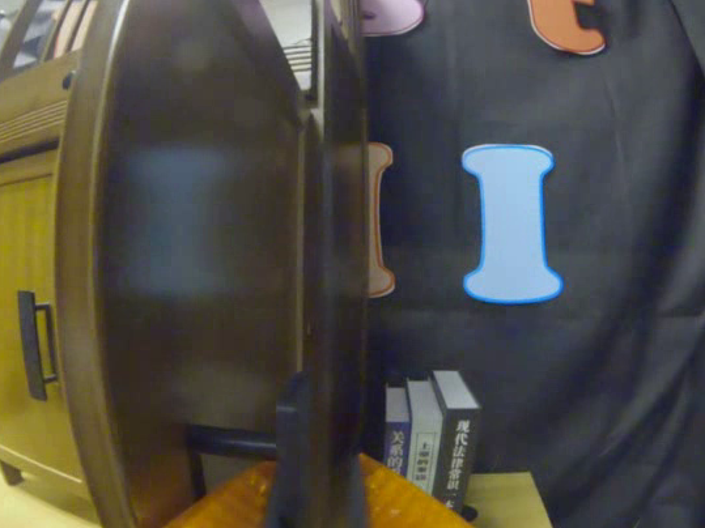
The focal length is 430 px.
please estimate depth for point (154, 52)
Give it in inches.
3.6 in

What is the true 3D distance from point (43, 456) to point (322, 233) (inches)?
19.7 in

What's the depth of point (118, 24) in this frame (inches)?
2.9 in

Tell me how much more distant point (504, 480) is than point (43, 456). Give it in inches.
8.8 in

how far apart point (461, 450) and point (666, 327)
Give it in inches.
19.4 in

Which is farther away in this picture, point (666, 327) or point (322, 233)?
point (666, 327)

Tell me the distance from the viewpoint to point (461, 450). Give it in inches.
15.4 in

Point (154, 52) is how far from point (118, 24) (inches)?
0.7 in

